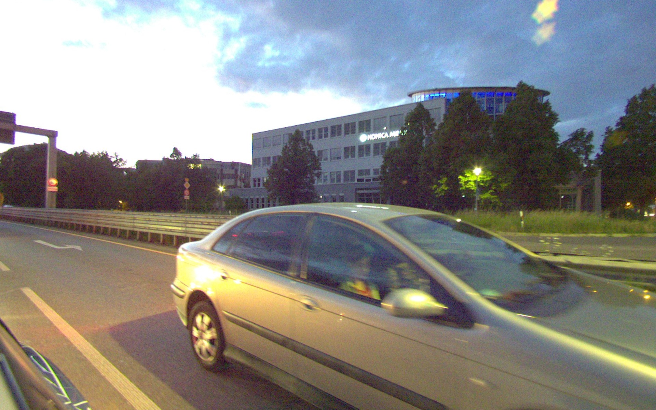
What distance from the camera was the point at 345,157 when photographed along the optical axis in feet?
179

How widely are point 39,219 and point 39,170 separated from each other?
46123 mm

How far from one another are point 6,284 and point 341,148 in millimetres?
49310

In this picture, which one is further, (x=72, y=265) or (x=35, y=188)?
(x=35, y=188)

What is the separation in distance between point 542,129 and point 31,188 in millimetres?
76059

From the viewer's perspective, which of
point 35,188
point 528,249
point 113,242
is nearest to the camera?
point 528,249

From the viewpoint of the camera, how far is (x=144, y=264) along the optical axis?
8.51m

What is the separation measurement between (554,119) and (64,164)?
61263mm

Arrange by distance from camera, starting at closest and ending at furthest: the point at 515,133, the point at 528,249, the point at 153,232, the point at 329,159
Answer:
the point at 528,249, the point at 153,232, the point at 515,133, the point at 329,159

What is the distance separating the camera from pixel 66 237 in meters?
15.2

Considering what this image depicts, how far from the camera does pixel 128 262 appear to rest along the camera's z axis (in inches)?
347

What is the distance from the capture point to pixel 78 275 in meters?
7.22

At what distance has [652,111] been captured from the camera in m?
32.3

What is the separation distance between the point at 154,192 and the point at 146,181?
5.57 metres

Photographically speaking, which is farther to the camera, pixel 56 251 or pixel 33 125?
pixel 33 125

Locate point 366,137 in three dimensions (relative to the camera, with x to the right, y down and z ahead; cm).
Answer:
(652, -975, 5128)

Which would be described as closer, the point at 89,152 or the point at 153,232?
the point at 153,232

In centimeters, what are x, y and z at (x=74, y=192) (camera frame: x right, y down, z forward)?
(-3783, -171, 5191)

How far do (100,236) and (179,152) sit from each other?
54247 millimetres

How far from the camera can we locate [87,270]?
25.5ft

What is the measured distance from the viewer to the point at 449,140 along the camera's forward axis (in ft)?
95.7

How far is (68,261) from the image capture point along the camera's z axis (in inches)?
359

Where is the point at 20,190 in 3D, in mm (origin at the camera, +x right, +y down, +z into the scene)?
(-56738, -2447, 63919)
